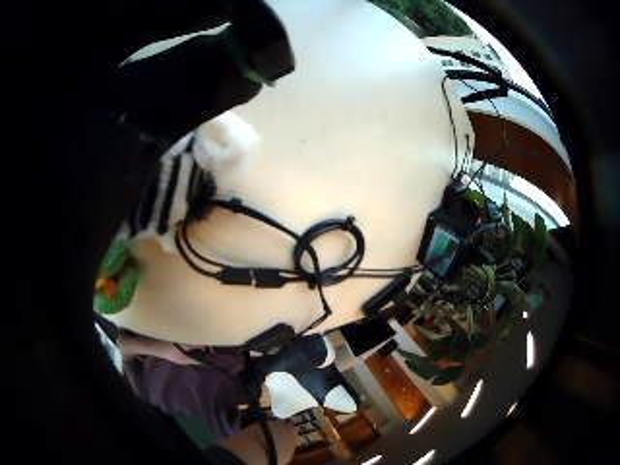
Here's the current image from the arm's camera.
Estimate how far pixel <223, 154> lies from pixel <341, 198> in the physical scene. Tell me briefly.
Approximately 0.110 metres.
Pixel <196, 307> is how far from the camera? Tell me briefly.
Looks like 0.125 metres.
How much farther into the scene does pixel <243, 310> lie than pixel <223, 154>? Tell me briefly.
Roughly 0.067 metres farther from the camera.
Distance of pixel <303, 175> from the lens? Tell me briefly.
Somewhere near 0.119 metres.
What's the straight distance from pixel <417, 173> over to pixel <303, 175>? Tell me briefly.
Somewhere around 0.169 metres.
